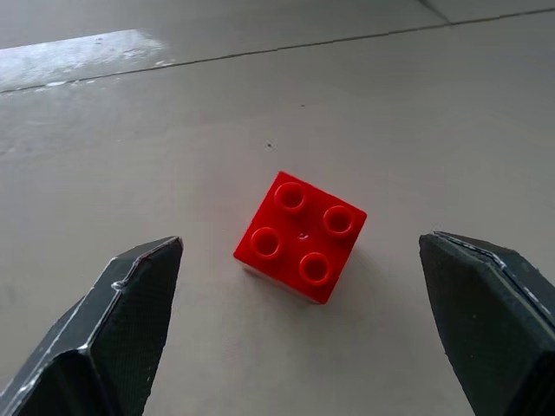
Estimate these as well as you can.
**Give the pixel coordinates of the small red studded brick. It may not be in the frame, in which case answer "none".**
(x=300, y=236)

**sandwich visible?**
No

